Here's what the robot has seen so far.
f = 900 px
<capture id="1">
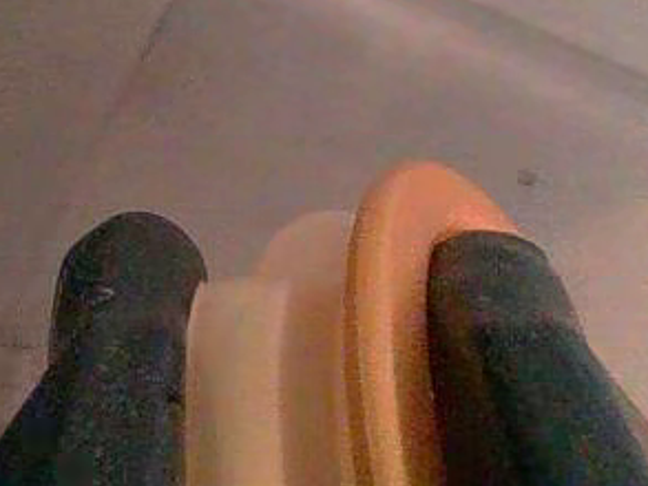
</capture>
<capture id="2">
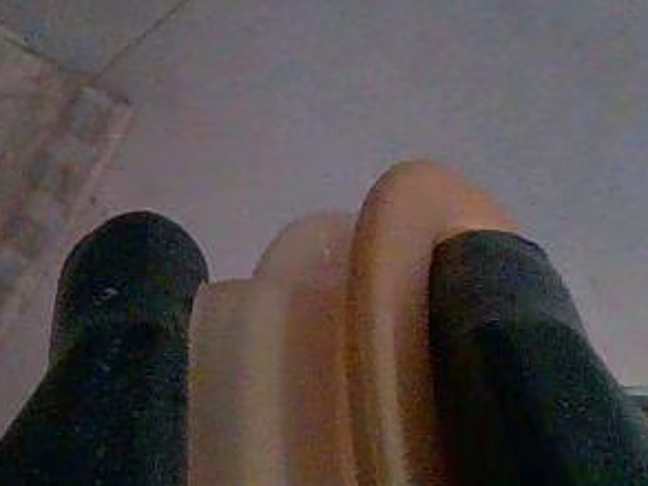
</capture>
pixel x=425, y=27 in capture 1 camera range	76.2 centimeters
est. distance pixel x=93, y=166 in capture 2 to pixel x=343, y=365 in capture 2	64.7 centimeters
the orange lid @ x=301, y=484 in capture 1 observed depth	6.8 centimeters
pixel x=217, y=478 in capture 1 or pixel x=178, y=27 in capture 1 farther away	pixel x=178, y=27 in capture 1
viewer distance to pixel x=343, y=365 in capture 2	8.0 centimeters
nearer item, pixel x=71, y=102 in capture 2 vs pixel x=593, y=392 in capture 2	pixel x=593, y=392 in capture 2
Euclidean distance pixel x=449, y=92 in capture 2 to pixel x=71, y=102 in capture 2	29.2 centimeters
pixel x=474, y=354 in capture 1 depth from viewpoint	7.2 centimeters
